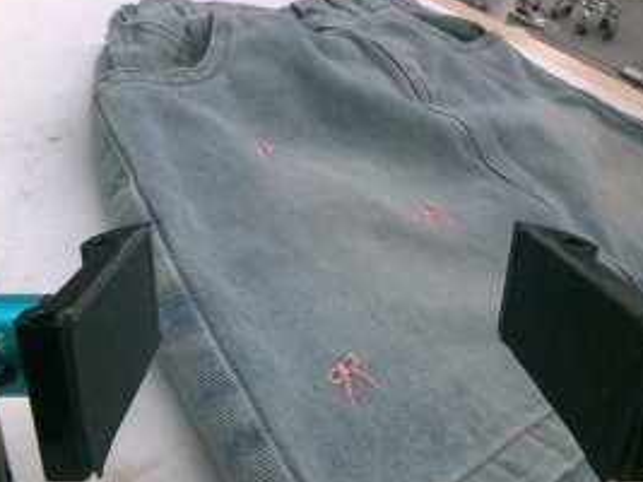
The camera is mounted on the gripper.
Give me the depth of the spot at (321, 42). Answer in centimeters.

29.1

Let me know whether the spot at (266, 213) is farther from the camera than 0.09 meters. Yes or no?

yes

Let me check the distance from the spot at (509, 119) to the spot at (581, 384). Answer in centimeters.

25.9

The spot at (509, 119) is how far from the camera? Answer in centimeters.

31.6

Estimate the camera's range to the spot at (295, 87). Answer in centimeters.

26.5

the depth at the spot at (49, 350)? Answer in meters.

0.068

